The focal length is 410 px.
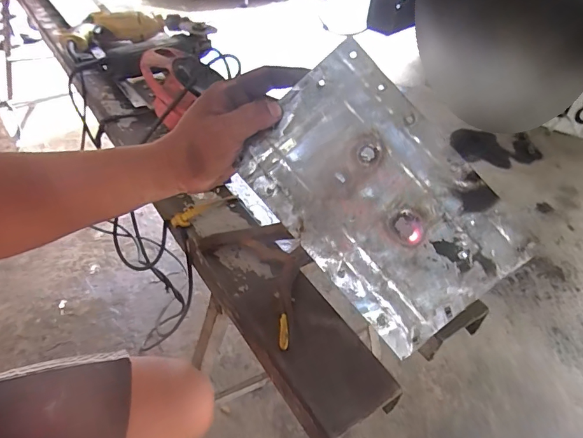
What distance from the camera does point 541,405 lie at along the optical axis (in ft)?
3.072

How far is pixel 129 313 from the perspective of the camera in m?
1.012

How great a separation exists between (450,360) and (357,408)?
2.283 ft

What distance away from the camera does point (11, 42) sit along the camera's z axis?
186.4cm

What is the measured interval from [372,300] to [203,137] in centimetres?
21.0

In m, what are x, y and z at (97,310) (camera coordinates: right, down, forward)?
(-0.477, 0.225, 1.011)

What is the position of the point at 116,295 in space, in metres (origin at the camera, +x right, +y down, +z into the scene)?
(-0.445, 0.195, 1.051)

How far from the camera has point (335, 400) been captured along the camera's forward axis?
40.6cm

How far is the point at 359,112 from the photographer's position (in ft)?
1.258

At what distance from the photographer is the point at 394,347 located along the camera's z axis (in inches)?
14.75

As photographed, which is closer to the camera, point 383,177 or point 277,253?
point 383,177

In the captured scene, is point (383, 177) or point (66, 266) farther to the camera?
point (66, 266)

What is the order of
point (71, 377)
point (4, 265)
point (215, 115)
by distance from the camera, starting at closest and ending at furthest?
1. point (215, 115)
2. point (71, 377)
3. point (4, 265)

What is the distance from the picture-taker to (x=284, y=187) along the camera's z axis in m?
0.387

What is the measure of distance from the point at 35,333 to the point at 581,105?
1296mm

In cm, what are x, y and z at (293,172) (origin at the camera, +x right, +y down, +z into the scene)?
(0.1, -4.4, 38.6)

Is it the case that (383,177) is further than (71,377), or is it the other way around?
(71,377)

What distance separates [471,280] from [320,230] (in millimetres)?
143

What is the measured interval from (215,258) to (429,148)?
293 mm

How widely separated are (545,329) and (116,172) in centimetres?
115.7

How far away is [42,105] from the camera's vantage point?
159.5cm

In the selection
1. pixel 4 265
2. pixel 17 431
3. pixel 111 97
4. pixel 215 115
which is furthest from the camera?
pixel 4 265

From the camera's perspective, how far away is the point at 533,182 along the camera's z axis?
1606 mm
